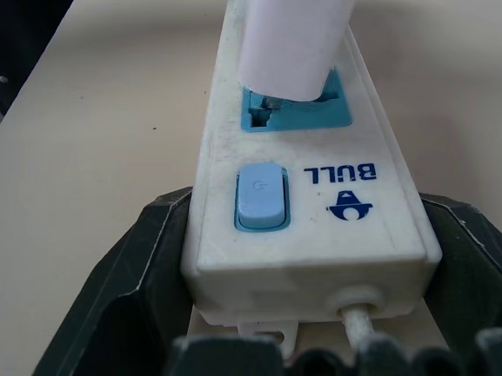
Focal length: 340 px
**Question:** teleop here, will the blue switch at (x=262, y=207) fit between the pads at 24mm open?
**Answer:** Yes.

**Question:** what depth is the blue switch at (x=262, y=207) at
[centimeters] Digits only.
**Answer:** 7

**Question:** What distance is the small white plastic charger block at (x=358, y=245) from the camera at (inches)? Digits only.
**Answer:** 3

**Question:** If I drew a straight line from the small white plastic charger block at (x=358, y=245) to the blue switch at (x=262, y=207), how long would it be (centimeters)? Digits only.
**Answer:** 2

